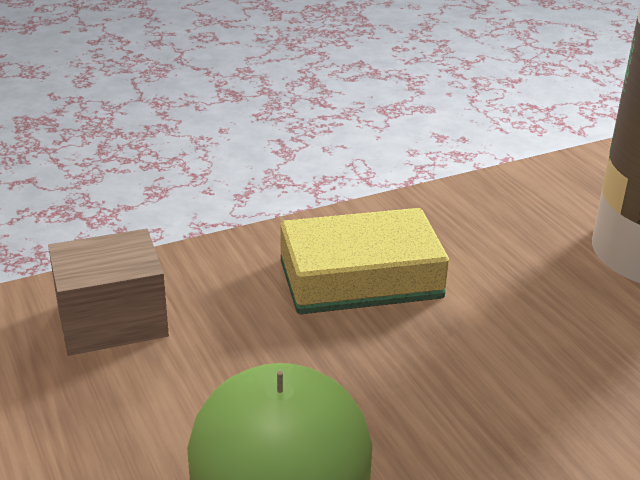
Query: So how far away from us is the sponge at [362, 260] in this picture? Use inches. Roughly is fine. Tell me briefly.
Result: 23 inches or so.
Query: What's the depth to the block at [109, 291]? Use inches. Roughly is fine. Answer in a sentence.
Result: The depth is 21 inches.
Query: distance from camera to the spot at pixel [427, 210]? Use inches. Roughly is fine. Tell me briefly.
Result: About 27 inches.
Query: Can you tell if the spot at pixel [233, 107] is more than 200 inches away from the camera?
Result: no
Query: What's the z-distance of the spot at pixel [4, 381] from the camera? Use inches. Roughly is fine. Tell me briefly.
Result: Estimated at 21 inches.
Query: camera distance: the spot at pixel [594, 173] less than the spot at pixel [236, 360]?
Result: no
Query: closer to camera: the spot at pixel [625, 244] or the spot at pixel [228, 475]? Tell me briefly.
Result: Going with the spot at pixel [228, 475].
Query: I need the actual distance from the spot at pixel [228, 475] to the sponge at [362, 260], not the on-screen one. Use inches. Roughly is fine. Tell me briefly.
Result: About 8 inches.
